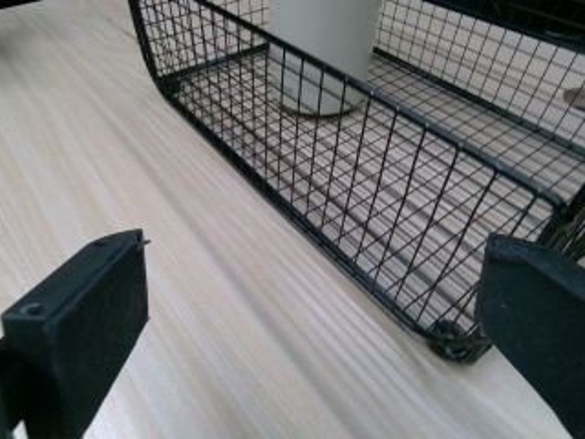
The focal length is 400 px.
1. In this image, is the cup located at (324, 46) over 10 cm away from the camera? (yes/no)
yes
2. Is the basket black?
Yes, the basket is black.
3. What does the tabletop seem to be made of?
It seems to be made of light wood or a wood-look laminate.
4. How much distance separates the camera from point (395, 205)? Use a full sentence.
Relative to the camera, point (395, 205) sits at a depth of 25.5 cm.
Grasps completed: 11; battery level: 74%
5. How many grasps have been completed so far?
11 grasps
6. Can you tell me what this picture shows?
A robot gripper's two dark fingers are over a pale wood-grain surface, next to a black mesh basket with a whitish cylindrical object in it.
